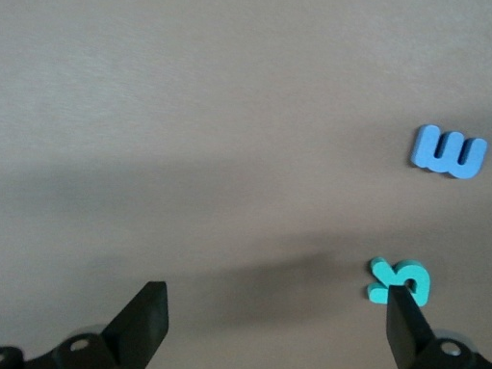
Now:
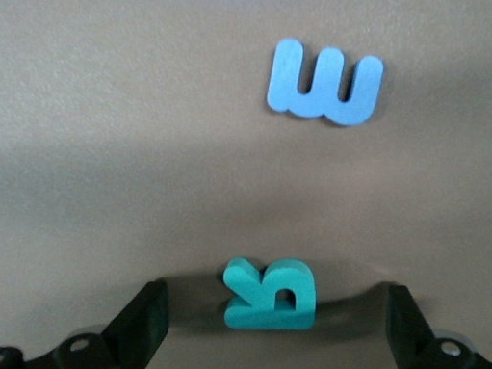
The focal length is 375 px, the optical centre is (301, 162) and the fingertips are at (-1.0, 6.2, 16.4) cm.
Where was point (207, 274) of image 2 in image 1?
[357, 266]
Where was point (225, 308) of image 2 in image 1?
[369, 289]
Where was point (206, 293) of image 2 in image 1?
[354, 279]
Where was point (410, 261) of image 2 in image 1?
[489, 267]
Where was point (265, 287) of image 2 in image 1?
[399, 277]
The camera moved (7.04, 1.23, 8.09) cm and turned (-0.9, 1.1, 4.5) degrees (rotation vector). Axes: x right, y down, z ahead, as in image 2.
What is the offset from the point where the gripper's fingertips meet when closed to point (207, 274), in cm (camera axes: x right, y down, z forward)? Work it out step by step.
Match in image 1: (357, 266)
Lens distortion: small
Corrected for the turn = (357, 266) rotated by (0.9, -1.1, -4.5) degrees = (357, 255)
Shift in x = 357 - 207 = 150 px
Pixels from centre = 357 - 301 = 56 px
Depth = (focal length * move right - pixels from centre * move ahead) / shift = (375 * 7.04 - 56 * 8.09) / 150 = (2640 - 453.04) / 150 = 2186.96 / 150 = 14.6 cm
Right of the camera = (x - centre x) * depth / focal length = (207 - 301) * 14.6 / 375 = -3.7 cm
Down from the camera = (y - centre y) * depth / focal length = (274 - 162) * 14.6 / 375 = 4.4 cm
From the fingertips = (right, down, depth) - fingertips = (-3.7, 4.4, 14.6) - (-1.0, 6.2, 16.4) = (-2.7, -1.8, -1.8) cm
Between the fingers? no
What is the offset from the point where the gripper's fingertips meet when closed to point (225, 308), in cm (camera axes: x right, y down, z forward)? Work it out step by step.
Match in image 1: (369, 289)
Lens distortion: small
Corrected for the turn = (369, 289) rotated by (0.9, -1.1, -4.5) degrees = (371, 277)
Shift in x = 371 - 225 = 146 px
Pixels from centre = 371 - 301 = 70 px
Depth = (focal length * move right - pixels from centre * move ahead) / shift = (375 * 7.04 - 70 * 8.09) / 146 = (2640 - 566.3) / 146 = 2073.7 / 146 = 14.2 cm
Right of the camera = (x - centre x) * depth / focal length = (225 - 301) * 14.2 / 375 = -2.9 cm
Down from the camera = (y - centre y) * depth / focal length = (308 - 162) * 14.2 / 375 = 5.5 cm
From the fingertips = (right, down, depth) - fingertips = (-2.9, 5.5, 14.2) - (-1.0, 6.2, 16.4) = (-1.9, -0.7, -2.2) cm
Between the fingers? yes
